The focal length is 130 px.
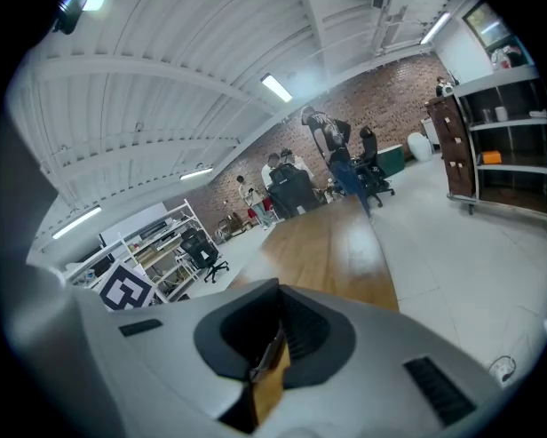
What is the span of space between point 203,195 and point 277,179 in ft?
16.826

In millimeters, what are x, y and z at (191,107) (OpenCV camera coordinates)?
(-1348, -1786, 1593)

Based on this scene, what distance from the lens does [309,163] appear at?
3161 mm

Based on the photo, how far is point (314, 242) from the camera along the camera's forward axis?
493 mm

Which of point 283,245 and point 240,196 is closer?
point 283,245

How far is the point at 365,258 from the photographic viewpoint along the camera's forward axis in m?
0.286

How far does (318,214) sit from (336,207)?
104mm

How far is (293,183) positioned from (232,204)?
4.037 m

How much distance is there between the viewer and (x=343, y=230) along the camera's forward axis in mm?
449

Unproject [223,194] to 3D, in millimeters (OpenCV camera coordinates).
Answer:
(-1944, -957, 4960)

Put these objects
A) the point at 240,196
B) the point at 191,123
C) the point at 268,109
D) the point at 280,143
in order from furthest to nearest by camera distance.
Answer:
1. the point at 240,196
2. the point at 280,143
3. the point at 268,109
4. the point at 191,123

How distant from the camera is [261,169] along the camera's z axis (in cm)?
381.6

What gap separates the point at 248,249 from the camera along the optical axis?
10.057 feet

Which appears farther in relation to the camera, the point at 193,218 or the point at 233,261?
the point at 193,218

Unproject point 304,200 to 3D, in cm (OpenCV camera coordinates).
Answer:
(33.6, -20.5, 143.2)

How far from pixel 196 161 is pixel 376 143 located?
4334mm

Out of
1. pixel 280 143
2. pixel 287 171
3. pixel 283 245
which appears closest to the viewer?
pixel 283 245

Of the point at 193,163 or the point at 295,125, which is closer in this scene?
the point at 295,125

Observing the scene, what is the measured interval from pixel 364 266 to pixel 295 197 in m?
1.220

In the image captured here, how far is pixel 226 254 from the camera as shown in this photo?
11.488 feet

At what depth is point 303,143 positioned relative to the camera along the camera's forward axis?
9.868ft

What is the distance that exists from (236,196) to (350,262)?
474.9 cm

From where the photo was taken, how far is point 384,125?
79.40 inches
